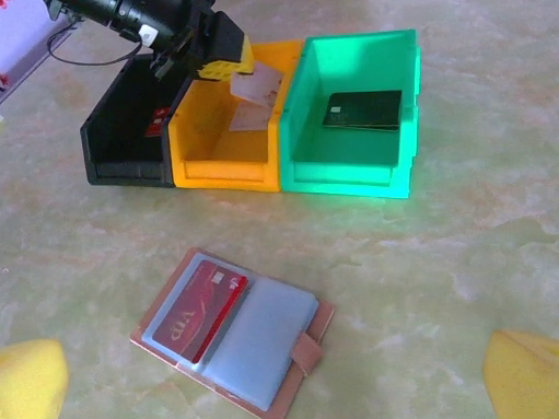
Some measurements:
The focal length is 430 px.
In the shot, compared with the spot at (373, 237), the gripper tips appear lower.
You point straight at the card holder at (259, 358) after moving 0.7 centimetres to the left and 19.0 centimetres down.
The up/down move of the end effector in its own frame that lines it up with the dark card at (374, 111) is 5.0 centimetres down.
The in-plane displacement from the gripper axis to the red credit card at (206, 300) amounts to 5.7 centimetres to the left and 18.1 centimetres down.
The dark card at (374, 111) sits 42.8 centimetres from the gripper's fingertips.
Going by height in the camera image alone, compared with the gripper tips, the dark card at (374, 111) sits higher.
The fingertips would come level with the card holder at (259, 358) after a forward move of 18.0 centimetres.
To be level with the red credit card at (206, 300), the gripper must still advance 23.9 centimetres.
